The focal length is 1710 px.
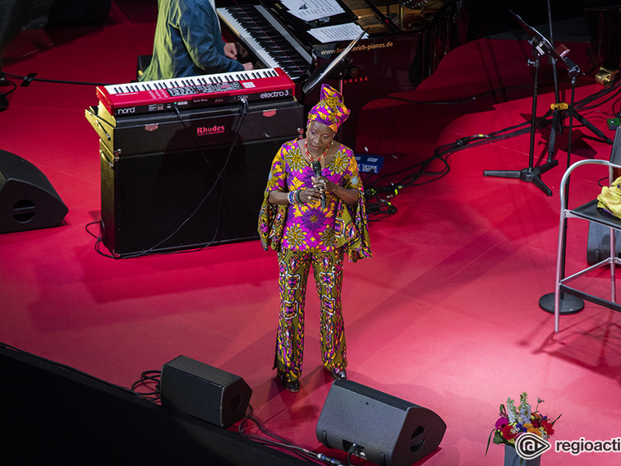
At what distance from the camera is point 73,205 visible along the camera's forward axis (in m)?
13.4

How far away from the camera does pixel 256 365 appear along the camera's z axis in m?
9.88

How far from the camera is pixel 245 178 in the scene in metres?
12.2

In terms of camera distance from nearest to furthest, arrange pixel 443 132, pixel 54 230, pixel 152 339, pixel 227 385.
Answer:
pixel 227 385, pixel 152 339, pixel 54 230, pixel 443 132

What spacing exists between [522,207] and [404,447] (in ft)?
18.5

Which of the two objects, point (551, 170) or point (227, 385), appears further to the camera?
point (551, 170)

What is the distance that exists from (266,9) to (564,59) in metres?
2.80

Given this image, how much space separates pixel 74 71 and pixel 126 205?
24.2ft

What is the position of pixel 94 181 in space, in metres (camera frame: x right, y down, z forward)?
(-1.78, -0.43, 14.16)

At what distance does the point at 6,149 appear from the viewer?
15.0 metres

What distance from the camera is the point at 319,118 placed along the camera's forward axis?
822 centimetres

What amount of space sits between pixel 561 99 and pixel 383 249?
5.35 meters

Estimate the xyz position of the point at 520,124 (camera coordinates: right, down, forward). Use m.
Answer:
(1.99, -1.03, 16.21)

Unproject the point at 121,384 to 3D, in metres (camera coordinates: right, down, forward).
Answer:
(-1.05, 0.84, 9.48)

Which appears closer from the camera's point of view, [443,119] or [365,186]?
[365,186]

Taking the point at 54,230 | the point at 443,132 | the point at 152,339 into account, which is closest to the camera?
the point at 152,339

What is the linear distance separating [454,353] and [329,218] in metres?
1.72

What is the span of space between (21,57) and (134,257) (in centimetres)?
804

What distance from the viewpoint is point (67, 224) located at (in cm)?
1285

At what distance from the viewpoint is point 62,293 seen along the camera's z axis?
11195 mm

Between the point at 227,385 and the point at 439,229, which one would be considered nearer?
the point at 227,385

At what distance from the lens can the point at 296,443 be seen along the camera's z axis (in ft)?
28.4

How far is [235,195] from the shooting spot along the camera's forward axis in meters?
12.2
